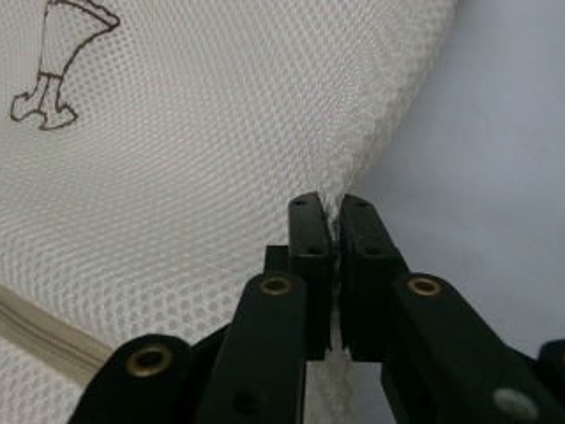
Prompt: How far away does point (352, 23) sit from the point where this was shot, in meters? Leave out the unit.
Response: 0.151

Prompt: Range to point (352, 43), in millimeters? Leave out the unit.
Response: 146

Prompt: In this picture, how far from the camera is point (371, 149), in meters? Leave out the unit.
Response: 0.114

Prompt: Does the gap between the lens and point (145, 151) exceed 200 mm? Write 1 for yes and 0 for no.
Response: 0

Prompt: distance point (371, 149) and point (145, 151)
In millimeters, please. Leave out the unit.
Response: 103

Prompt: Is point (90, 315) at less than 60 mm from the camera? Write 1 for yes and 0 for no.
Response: 0

